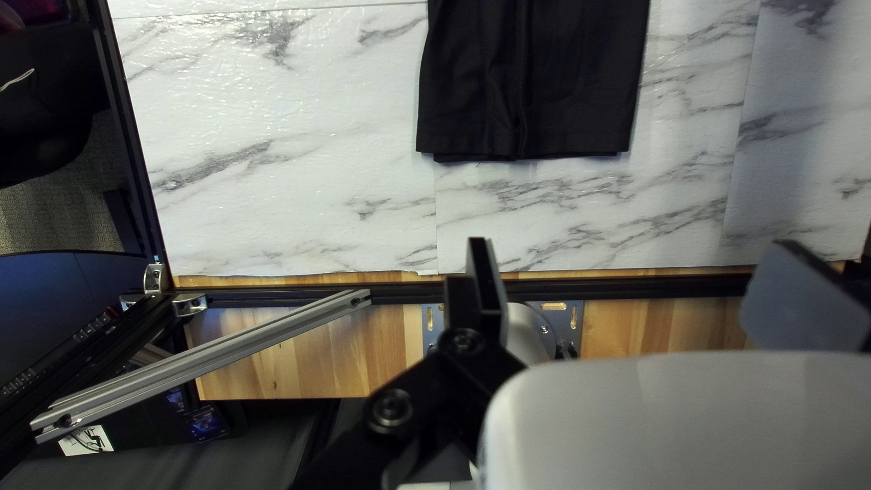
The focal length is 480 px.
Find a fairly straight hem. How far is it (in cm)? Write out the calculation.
Pixel: (567, 149)
Endpoints: (416, 147), (628, 147)
Size in the image = 628 − 416 = 212 px
Real size ≈ 21.0 cm
Depth = focal length × real size / size in the image = 480 × 21.0 / 212 = 47.5 cm
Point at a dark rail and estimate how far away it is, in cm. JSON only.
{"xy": [635, 289], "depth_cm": 53.6}
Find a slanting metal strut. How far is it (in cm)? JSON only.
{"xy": [217, 353], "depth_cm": 44.3}
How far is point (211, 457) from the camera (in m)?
1.020
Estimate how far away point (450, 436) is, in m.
0.105
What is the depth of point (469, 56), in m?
0.458
